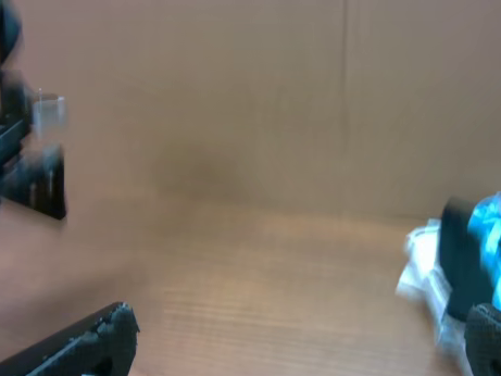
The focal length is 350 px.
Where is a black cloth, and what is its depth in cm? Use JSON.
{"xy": [466, 275], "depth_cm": 38.2}
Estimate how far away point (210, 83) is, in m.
0.584
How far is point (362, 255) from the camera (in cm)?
58.4
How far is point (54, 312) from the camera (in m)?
0.513
